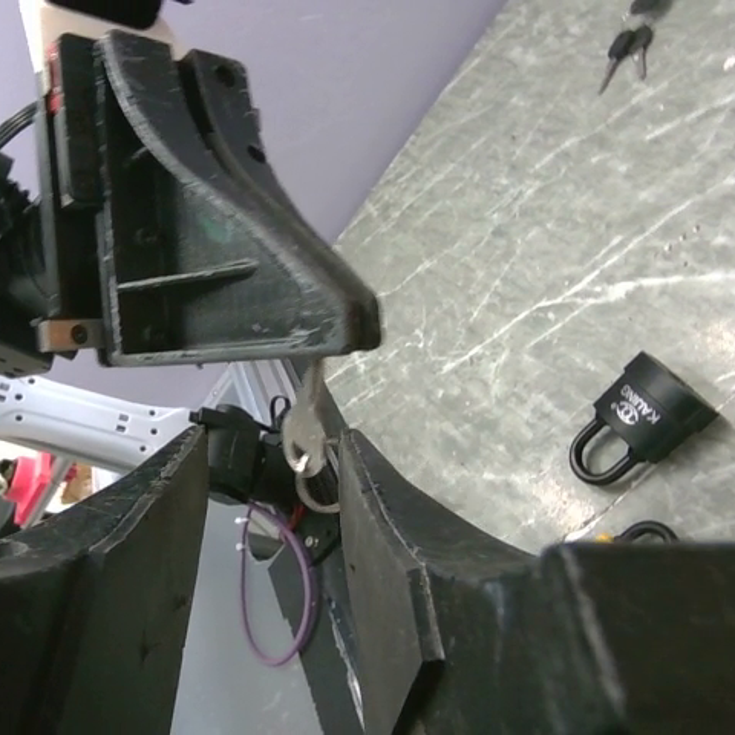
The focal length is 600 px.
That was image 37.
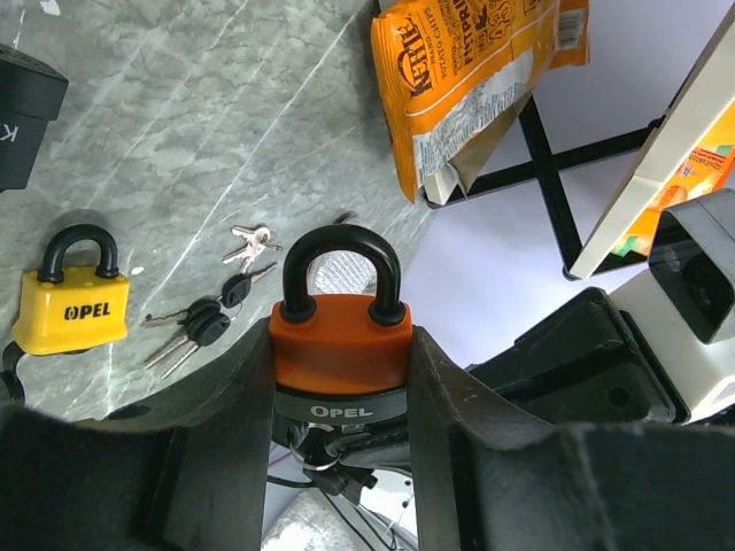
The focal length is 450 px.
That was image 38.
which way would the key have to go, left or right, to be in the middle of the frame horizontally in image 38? right
